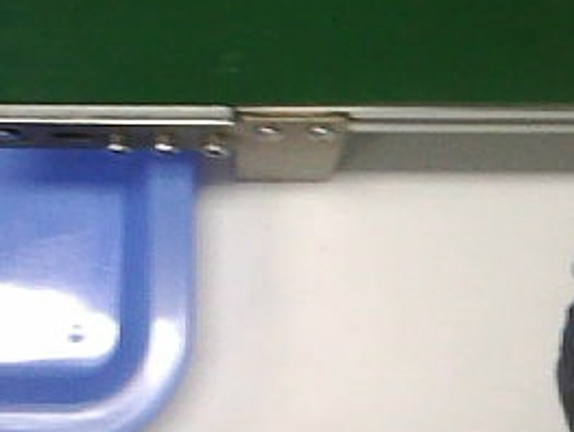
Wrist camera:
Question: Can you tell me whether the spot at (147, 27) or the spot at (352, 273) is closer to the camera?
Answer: The spot at (147, 27).

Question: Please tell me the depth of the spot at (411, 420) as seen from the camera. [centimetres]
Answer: Roughly 36.1 cm.

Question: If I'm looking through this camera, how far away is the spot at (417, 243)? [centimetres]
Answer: Roughly 37.4 cm.

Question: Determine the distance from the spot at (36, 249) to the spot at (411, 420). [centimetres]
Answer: Roughly 13.5 cm.

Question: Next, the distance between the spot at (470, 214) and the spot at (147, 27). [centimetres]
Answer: Roughly 13.6 cm.

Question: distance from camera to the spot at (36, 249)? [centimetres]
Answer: Roughly 36.0 cm.

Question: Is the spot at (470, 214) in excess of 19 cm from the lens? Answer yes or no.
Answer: Yes.

